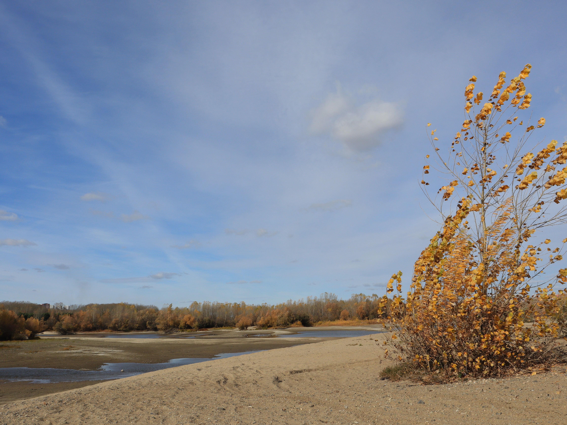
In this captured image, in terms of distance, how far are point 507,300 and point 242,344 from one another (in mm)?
27044

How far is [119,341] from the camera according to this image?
37192 mm

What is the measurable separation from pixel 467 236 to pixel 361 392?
153 inches

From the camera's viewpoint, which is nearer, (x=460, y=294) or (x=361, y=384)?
(x=460, y=294)

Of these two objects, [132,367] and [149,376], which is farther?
[132,367]

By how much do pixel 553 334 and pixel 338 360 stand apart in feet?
25.2

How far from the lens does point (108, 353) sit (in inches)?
991

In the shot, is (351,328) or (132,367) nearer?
(132,367)

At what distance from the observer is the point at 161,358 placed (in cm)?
2224

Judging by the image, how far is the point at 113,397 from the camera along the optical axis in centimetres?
792

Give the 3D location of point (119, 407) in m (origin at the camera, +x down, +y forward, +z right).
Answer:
(3.83, 7.04, -3.22)

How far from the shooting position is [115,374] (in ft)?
53.6

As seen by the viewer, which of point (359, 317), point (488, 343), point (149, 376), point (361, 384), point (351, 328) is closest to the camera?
point (488, 343)

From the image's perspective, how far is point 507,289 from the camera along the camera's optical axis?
6796 millimetres

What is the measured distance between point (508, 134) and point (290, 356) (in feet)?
39.9

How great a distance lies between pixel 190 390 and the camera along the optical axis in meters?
8.88

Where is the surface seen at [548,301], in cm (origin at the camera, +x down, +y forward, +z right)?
(162, 657, 479)

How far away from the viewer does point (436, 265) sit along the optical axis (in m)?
7.49

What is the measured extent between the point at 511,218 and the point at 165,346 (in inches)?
1136

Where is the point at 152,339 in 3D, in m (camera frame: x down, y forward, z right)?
(13.34, 37.57, -13.69)

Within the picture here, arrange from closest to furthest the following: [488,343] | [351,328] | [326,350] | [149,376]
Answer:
1. [488,343]
2. [149,376]
3. [326,350]
4. [351,328]

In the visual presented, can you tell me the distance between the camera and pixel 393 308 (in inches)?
330

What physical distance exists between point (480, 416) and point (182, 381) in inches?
313
